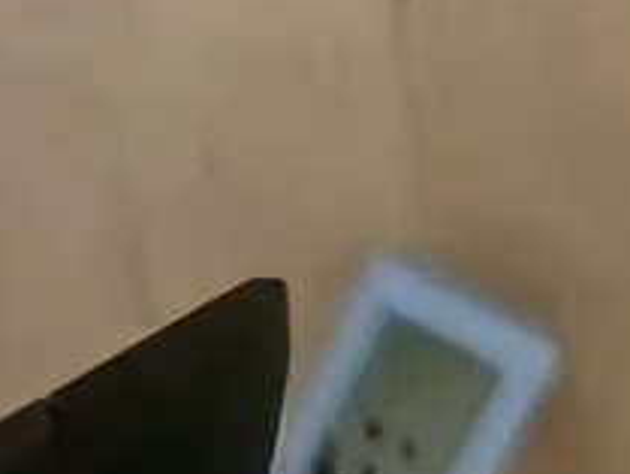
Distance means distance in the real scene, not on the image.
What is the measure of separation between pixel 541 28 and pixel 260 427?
0.328ft

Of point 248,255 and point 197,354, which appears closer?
point 197,354

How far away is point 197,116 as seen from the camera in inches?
6.96

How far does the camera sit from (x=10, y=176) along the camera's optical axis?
7.15 inches

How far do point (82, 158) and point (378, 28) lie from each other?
0.06 metres

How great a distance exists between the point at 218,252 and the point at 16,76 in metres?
0.05

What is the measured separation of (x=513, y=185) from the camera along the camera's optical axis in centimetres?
17.3

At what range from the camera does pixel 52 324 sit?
0.18 metres

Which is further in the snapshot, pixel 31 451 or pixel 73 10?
pixel 73 10

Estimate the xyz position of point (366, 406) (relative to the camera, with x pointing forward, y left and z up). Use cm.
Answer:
(16.8, -0.9, -2.8)

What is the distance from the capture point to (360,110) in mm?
174

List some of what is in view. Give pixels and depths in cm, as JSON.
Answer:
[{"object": "white flat rectangle", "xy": [384, 463], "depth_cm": 16.9}]

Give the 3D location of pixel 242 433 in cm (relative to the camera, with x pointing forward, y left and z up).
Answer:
(9.4, 0.6, -1.8)

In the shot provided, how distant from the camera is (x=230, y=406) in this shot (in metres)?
0.09

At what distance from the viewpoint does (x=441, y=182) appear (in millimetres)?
174

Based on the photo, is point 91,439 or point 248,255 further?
point 248,255

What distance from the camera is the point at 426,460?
16.9 cm
